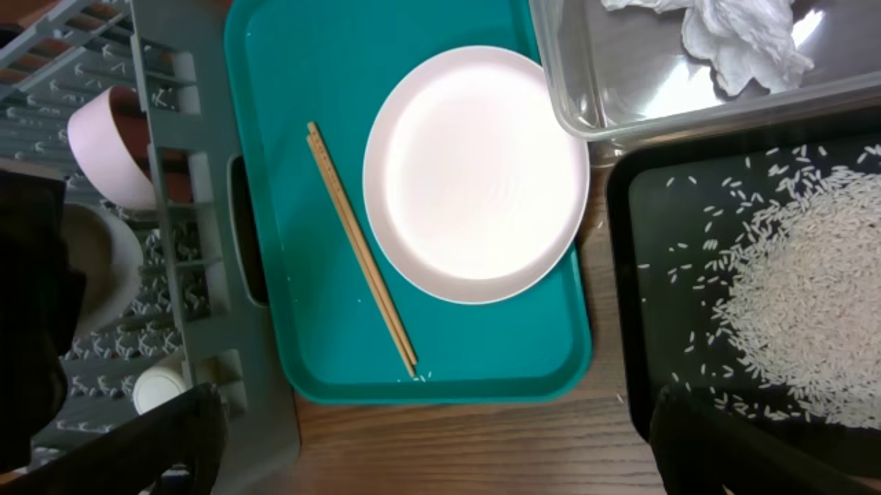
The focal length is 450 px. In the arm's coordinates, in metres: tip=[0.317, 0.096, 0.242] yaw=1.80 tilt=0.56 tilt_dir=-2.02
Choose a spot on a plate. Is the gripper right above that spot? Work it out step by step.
Plate: at (478, 176)
Where the gripper would land: (591, 268)
Offset right in the image ≈ -0.086 m
Offset up in the image ≈ 0.066 m
Image right, in the arm's axes = (cos(yaw), sin(yaw)) = (cos(1.80), sin(1.80)) = (-0.227, 0.974)
Image up, in the arm's axes = (-sin(yaw), cos(yaw)) = (-0.974, -0.227)
Move = offset right × image right + offset up × image up = -0.086 × (-0.227, 0.974) + 0.066 × (-0.974, -0.227) = (-0.045, -0.099) m
Goal = tip + move = (0.317, 0.096) + (-0.045, -0.099) = (0.272, -0.003) m
Distance to move = √((-0.045)² + (-0.099)²) = 0.109 m
Lined up (within 0.02 m)? 0.109 ≥ 0.02, so no
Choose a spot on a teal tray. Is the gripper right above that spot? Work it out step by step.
Teal tray: at (322, 54)
Where the gripper would land: (591, 268)
Offset right in the image ≈ -0.242 m
Offset up in the image ≈ 0.184 m
Image right, in the arm's axes = (cos(yaw), sin(yaw)) = (cos(1.80), sin(1.80)) = (-0.227, 0.974)
Image up, in the arm's axes = (-sin(yaw), cos(yaw)) = (-0.974, -0.227)
Move = offset right × image right + offset up × image up = -0.242 × (-0.227, 0.974) + 0.184 × (-0.974, -0.227) = (-0.124, -0.277) m
Goal = tip + move = (0.317, 0.096) + (-0.124, -0.277) = (0.193, -0.181) m
Distance to move = √((-0.124)² + (-0.277)²) = 0.303 m
Lined up (within 0.02 m)? 0.303 ≥ 0.02, so no
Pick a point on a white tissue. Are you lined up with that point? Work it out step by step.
White tissue: at (735, 29)
Where the gripper would land: (591, 268)
Offset right in the image ≈ 0.074 m
Offset up in the image ≈ 0.135 m
Image right, in the arm's axes = (cos(yaw), sin(yaw)) = (cos(1.80), sin(1.80)) = (-0.227, 0.974)
Image up, in the arm's axes = (-sin(yaw), cos(yaw)) = (-0.974, -0.227)
Move = offset right × image right + offset up × image up = 0.074 × (-0.227, 0.974) + 0.135 × (-0.974, -0.227) = (-0.148, 0.041) m
Goal = tip + move = (0.317, 0.096) + (-0.148, 0.041) = (0.169, 0.137) m
Distance to move = √((-0.148)² + 0.041²) = 0.154 m
Lined up (within 0.02 m)? 0.154 ≥ 0.02, so no
